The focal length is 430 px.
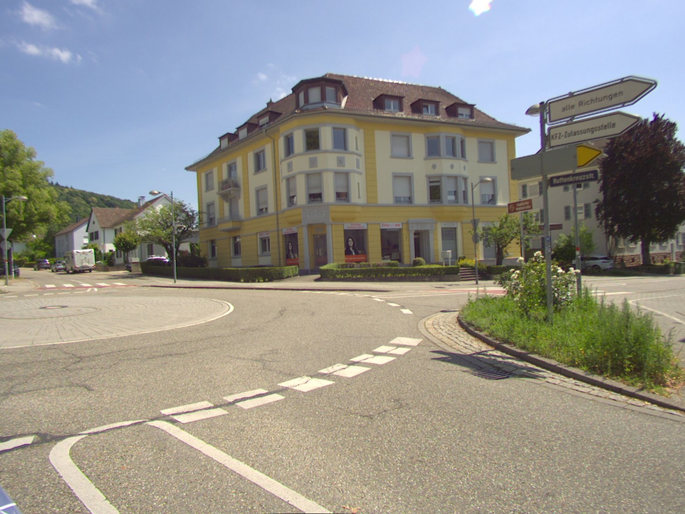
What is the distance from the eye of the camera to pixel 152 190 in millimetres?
25578

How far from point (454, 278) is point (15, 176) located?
3736 centimetres

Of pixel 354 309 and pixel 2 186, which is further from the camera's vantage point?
pixel 2 186

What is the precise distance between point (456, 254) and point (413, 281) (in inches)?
393

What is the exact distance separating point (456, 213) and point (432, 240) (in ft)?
9.47

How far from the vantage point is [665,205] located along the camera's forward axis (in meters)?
37.6

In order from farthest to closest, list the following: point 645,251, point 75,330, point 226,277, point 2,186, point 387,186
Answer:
point 645,251, point 2,186, point 387,186, point 226,277, point 75,330

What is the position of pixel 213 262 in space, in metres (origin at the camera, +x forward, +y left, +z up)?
(40.59, 12.51, -0.49)

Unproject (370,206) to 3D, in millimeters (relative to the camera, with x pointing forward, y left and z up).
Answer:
(30984, -1998, 3558)

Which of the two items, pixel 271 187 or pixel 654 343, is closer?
pixel 654 343

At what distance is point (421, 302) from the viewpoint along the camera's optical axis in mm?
13615

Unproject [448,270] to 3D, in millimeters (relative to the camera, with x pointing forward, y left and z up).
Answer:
(27046, -6541, -848)

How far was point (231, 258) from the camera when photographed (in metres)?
37.8

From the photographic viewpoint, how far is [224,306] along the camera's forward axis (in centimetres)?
1296

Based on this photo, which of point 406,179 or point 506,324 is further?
point 406,179

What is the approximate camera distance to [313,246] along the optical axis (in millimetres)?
30295

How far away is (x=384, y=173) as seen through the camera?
104 feet

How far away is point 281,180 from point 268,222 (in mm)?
3549

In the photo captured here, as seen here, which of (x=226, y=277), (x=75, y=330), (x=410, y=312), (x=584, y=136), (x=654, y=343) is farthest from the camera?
(x=226, y=277)

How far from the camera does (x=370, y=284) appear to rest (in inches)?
917

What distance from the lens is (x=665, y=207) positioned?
37487 millimetres

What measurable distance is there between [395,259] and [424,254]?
8.62 ft

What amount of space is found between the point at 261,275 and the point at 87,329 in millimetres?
15488
